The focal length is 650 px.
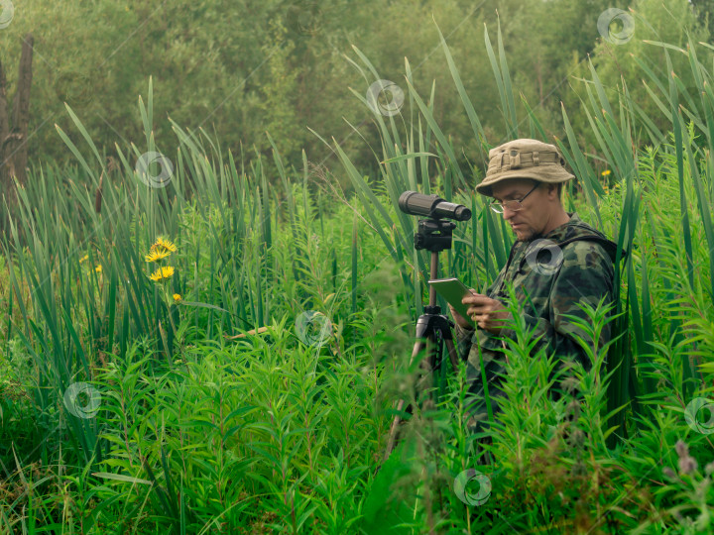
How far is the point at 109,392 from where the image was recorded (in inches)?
80.3

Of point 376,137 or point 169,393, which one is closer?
point 169,393

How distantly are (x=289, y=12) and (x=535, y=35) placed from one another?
13240 mm

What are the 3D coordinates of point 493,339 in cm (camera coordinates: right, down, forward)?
(47, 25, 224)

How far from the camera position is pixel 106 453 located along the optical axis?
249 centimetres

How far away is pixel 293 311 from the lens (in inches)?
126

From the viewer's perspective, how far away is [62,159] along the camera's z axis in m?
15.6

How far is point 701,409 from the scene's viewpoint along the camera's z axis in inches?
57.4

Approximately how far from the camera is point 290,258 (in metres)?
3.72

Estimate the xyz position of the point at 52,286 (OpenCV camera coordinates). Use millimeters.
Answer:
(-1387, 88, 2997)

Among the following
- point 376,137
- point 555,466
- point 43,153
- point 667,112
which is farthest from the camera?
point 376,137

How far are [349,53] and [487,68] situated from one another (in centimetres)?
689

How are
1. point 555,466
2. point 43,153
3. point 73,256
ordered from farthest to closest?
point 43,153
point 73,256
point 555,466

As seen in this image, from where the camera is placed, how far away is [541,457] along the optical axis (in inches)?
49.1

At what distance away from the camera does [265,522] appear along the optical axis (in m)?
1.80

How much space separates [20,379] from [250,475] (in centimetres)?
174

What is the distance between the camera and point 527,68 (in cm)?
2926

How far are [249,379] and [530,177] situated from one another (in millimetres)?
1228

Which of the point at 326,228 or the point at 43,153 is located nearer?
the point at 326,228

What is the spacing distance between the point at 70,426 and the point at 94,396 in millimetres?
464

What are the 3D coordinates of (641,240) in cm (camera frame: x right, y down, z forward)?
(92, -9, 210)

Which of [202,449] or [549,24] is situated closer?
[202,449]

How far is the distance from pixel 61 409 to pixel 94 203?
5.01 ft
